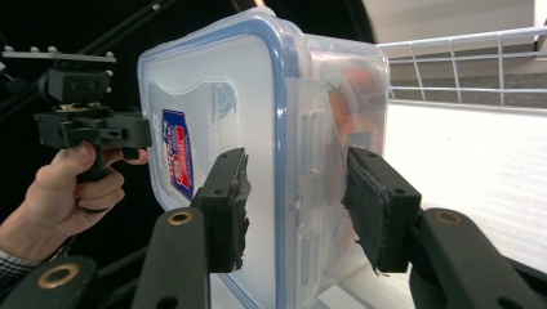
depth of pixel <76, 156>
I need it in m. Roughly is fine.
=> Approx. 0.26 m
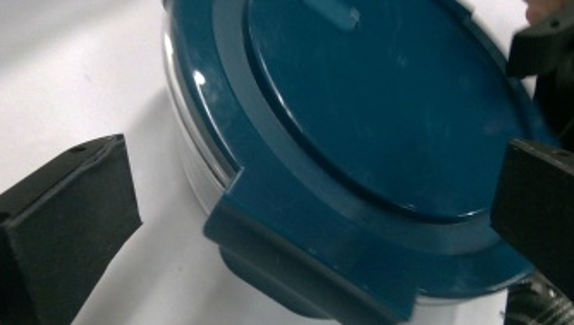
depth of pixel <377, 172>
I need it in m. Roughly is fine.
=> Approx. 0.10 m
